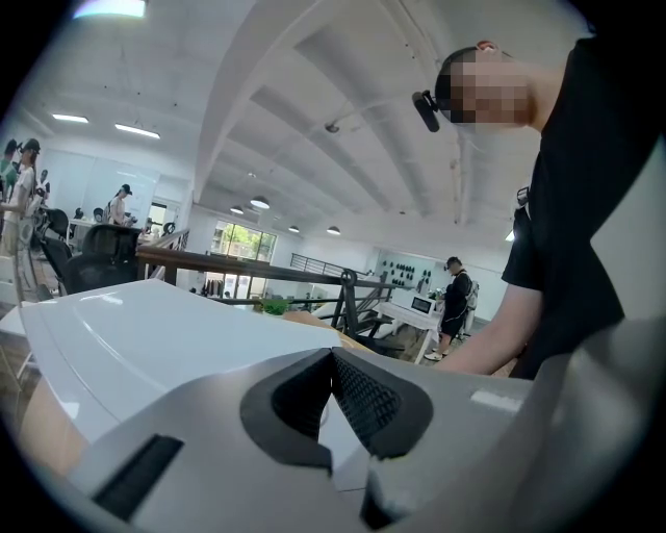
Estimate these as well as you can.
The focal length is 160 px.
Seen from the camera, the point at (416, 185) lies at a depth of 3.43 metres.
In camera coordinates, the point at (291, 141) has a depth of 2.83 metres.
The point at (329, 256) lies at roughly 6.16 metres from the camera.
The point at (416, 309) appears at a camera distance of 1.96 metres.
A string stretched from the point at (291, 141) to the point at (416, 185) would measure 3.16 metres.
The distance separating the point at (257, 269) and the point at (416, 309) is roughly 2.00 metres.
